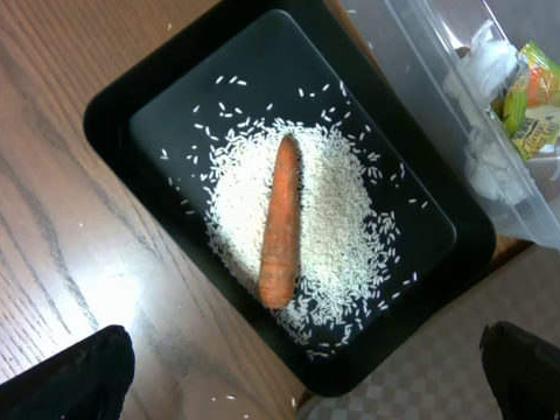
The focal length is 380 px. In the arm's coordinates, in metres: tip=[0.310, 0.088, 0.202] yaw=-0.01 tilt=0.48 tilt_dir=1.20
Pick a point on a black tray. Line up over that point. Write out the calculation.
Black tray: pixel (116, 105)
Where the gripper would land: (255, 250)
Error right in the image ~ -0.099 m
Error up in the image ~ 0.103 m
Image right, in the arm's axes = (cos(yaw), sin(yaw)) = (cos(-0.01), sin(-0.01)) = (1.000, -0.010)
Image up, in the arm's axes = (-sin(yaw), cos(yaw)) = (0.010, 1.000)
Move = error right * image right + error up * image up = -0.099 * (1.000, -0.010) + 0.103 * (0.010, 1.000) = (-0.098, 0.104) m
New position = tip + move = (0.310, 0.088) + (-0.098, 0.104) = (0.212, 0.192) m
Distance to move = sqrt((-0.098)**2 + 0.104**2) = 0.143 m
Lined up before moving (within 0.02 m)? 0.143 >= 0.02, so no
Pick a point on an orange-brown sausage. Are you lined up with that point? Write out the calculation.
Orange-brown sausage: pixel (278, 222)
Where the gripper would land: (255, 250)
Error right in the image ~ 0.016 m
Error up in the image ~ 0.023 m
Image right, in the arm's axes = (cos(yaw), sin(yaw)) = (cos(-0.01), sin(-0.01)) = (1.000, -0.010)
Image up, in the arm's axes = (-sin(yaw), cos(yaw)) = (0.010, 1.000)
Move = error right * image right + error up * image up = 0.016 * (1.000, -0.010) + 0.023 * (0.010, 1.000) = (0.016, 0.023) m
New position = tip + move = (0.310, 0.088) + (0.016, 0.023) = (0.326, 0.111) m
Distance to move = sqrt(0.016**2 + 0.023**2) = 0.028 m
Lined up (within 0.02 m)? 0.028 >= 0.02, so no
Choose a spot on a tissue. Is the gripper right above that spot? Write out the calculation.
Tissue: pixel (489, 163)
Where the gripper would land: (255, 250)
Error right in the image ~ 0.159 m
Error up in the image ~ 0.067 m
Image right, in the arm's axes = (cos(yaw), sin(yaw)) = (cos(-0.01), sin(-0.01)) = (1.000, -0.010)
Image up, in the arm's axes = (-sin(yaw), cos(yaw)) = (0.010, 1.000)
Move = error right * image right + error up * image up = 0.159 * (1.000, -0.010) + 0.067 * (0.010, 1.000) = (0.160, 0.065) m
New position = tip + move = (0.310, 0.088) + (0.160, 0.065) = (0.470, 0.153) m
Distance to move = sqrt(0.160**2 + 0.065**2) = 0.173 m
Lined up (within 0.02 m)? 0.173 >= 0.02, so no
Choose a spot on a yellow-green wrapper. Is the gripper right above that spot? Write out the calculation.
Yellow-green wrapper: pixel (537, 99)
Where the gripper would land: (255, 250)
Error right in the image ~ 0.202 m
Error up in the image ~ 0.116 m
Image right, in the arm's axes = (cos(yaw), sin(yaw)) = (cos(-0.01), sin(-0.01)) = (1.000, -0.010)
Image up, in the arm's axes = (-sin(yaw), cos(yaw)) = (0.010, 1.000)
Move = error right * image right + error up * image up = 0.202 * (1.000, -0.010) + 0.116 * (0.010, 1.000) = (0.203, 0.114) m
New position = tip + move = (0.310, 0.088) + (0.203, 0.114) = (0.513, 0.202) m
Distance to move = sqrt(0.203**2 + 0.114**2) = 0.233 m
Lined up (within 0.02 m)? 0.233 >= 0.02, so no
